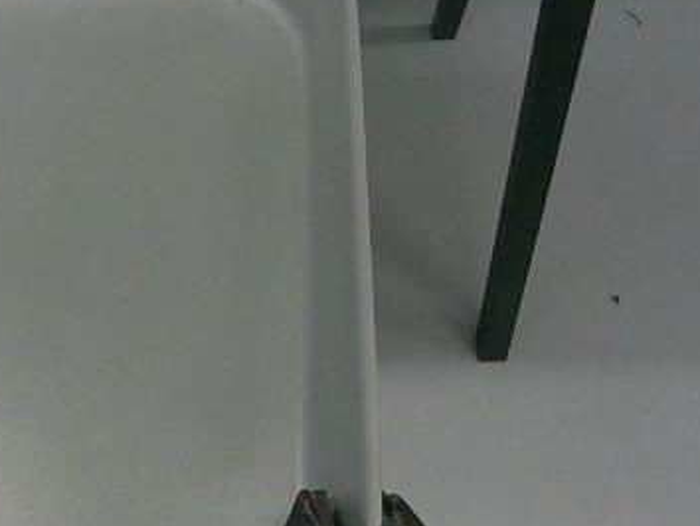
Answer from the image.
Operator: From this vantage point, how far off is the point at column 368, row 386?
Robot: 92 millimetres
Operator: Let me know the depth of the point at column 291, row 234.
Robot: 129 millimetres
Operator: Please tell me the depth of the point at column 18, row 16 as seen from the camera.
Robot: 148 millimetres
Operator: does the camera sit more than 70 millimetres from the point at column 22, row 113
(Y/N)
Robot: Y
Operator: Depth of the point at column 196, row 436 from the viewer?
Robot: 108 millimetres
